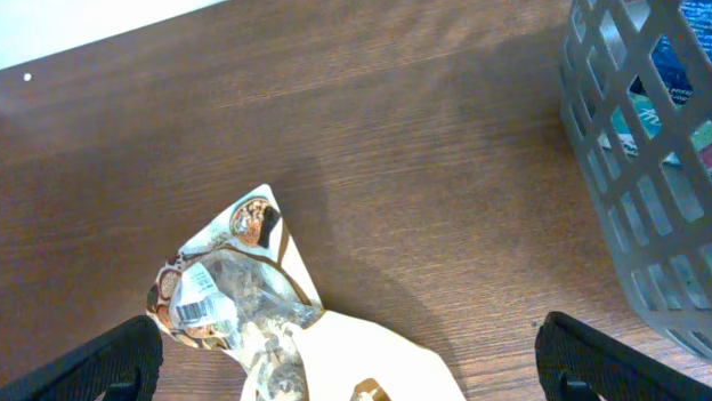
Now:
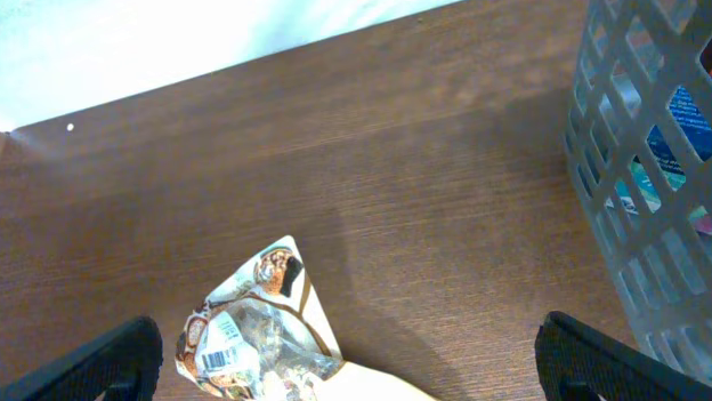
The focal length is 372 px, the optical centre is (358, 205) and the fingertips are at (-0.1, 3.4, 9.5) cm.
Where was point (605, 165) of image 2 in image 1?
[601, 95]
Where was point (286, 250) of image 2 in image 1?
[263, 200]
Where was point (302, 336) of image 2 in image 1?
[282, 287]
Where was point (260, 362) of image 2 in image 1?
[238, 313]
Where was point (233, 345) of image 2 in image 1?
[207, 296]
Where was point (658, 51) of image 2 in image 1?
out of view
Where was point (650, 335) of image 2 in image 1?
[637, 272]
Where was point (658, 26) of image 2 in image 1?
out of view
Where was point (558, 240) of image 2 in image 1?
[545, 185]
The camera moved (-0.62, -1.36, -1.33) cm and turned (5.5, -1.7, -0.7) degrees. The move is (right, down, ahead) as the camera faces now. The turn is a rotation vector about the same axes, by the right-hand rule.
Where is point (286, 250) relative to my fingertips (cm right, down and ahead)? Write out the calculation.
In image 1: (263, 200)
Lens distortion: small, but the parallax is too slight for a reliable depth
Depth ≈ 28.4 cm
Right of the camera = (x − centre x) × depth ÷ focal length = (286 − 358) × 28.4 ÷ 372 = -5.5 cm
Down from the camera = (y − centre y) × depth ÷ focal length = (250 − 205) × 28.4 ÷ 372 = 3.4 cm
Offset = (right, down, depth) − fingertips = (-5.5, 3.4, 28.4) − (-0.1, 3.4, 9.5) = (-5.4, 0.0, 18.9) cm
Would the fingertips close on that exact spot? no
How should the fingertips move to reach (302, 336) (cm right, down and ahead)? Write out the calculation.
In image 1: (282, 287)
Lens distortion: small
Corrected for the turn = (282, 287) rotated by (-5.5, 1.7, 0.7) degrees = (290, 324)
Shift in x = 290 − 302 = -12 px
Pixels from centre = 290 − 358 = -68 px
Depth = (focal length × move right − pixels from centre × move ahead) ÷ shift = (372 × (-0.62) − (-68) × (-1.33)) ÷ (-12) = (-230.64 − 90.44) ÷ (-12) = -321.08 ÷ (-12) = 26.8 cm
Right of the camera = (x − centre x) × depth ÷ focal length = (302 − 358) × 26.8 ÷ 372 = -4.0 cm
Down from the camera = (y − centre y) × depth ÷ focal length = (336 − 205) × 26.8 ÷ 372 = 9.4 cm
Offset = (right, down, depth) − fingertips = (-4.0, 9.4, 26.8) − (-0.1, 3.4, 9.5) = (-3.9, 6.0, 17.3) cm
Would the fingertips close on that exact spot? no
